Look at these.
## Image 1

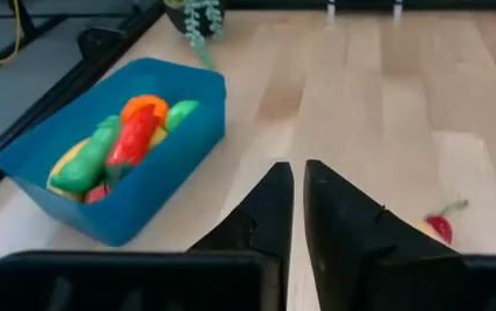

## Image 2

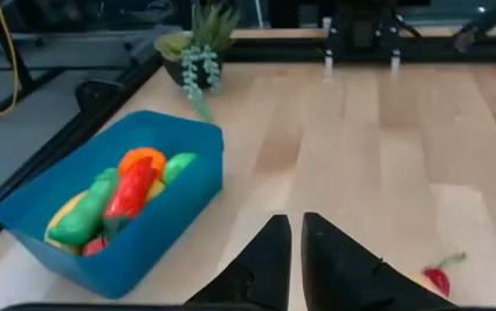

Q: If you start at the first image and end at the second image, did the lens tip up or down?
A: Up
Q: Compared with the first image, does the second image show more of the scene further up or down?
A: Up
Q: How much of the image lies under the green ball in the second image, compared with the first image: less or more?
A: Less
